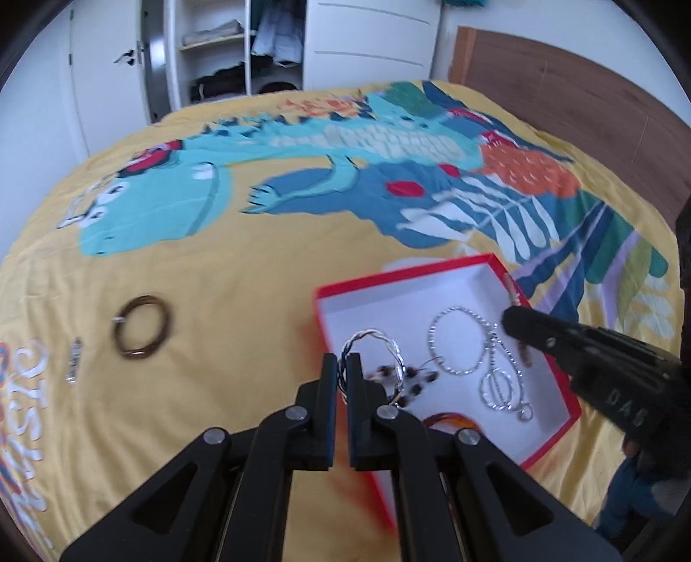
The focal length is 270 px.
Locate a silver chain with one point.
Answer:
[475, 346]

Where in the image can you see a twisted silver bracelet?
(391, 344)

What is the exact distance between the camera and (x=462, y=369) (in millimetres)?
220

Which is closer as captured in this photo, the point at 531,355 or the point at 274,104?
the point at 531,355

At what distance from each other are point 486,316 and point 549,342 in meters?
0.162

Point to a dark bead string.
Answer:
[417, 381]

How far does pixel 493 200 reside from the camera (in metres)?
0.396

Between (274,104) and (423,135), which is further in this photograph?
(274,104)

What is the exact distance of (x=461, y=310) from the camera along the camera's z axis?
0.259 m

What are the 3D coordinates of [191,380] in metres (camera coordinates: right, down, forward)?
(-0.134, 0.078, 0.198)

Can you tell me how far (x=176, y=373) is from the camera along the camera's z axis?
0.654ft

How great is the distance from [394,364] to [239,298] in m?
0.162

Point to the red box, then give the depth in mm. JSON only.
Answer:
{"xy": [557, 381], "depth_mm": 187}

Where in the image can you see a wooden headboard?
[583, 100]

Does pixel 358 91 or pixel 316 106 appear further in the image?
pixel 358 91

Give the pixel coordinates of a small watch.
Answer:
[74, 365]

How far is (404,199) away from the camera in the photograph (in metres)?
0.372

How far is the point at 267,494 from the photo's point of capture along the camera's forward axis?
0.150 ft

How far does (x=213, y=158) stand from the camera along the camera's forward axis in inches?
17.30

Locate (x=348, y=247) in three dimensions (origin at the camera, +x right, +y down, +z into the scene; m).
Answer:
(0.008, -0.050, 0.297)

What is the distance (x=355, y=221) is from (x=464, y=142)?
0.462 m

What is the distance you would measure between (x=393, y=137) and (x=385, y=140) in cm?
3.5

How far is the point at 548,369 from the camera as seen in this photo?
19.9 cm
